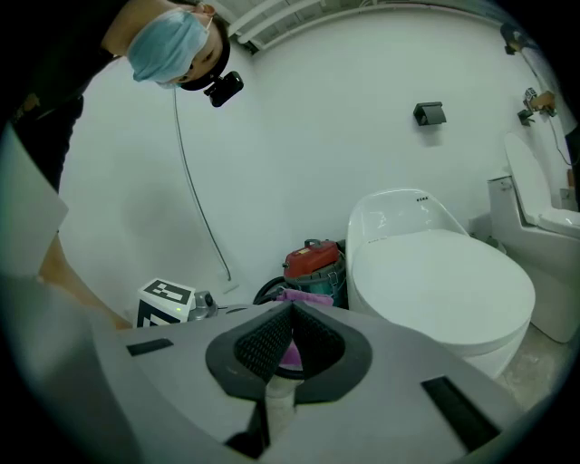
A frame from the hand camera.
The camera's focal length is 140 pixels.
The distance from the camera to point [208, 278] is 49.0cm.
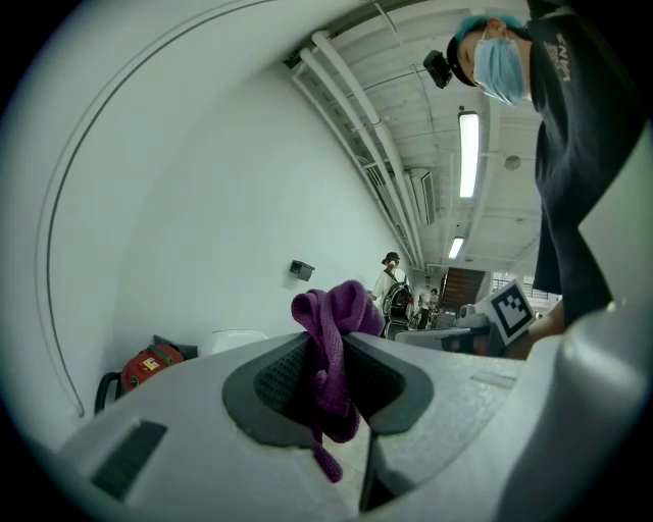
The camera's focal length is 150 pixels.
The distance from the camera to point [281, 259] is 118.3cm.
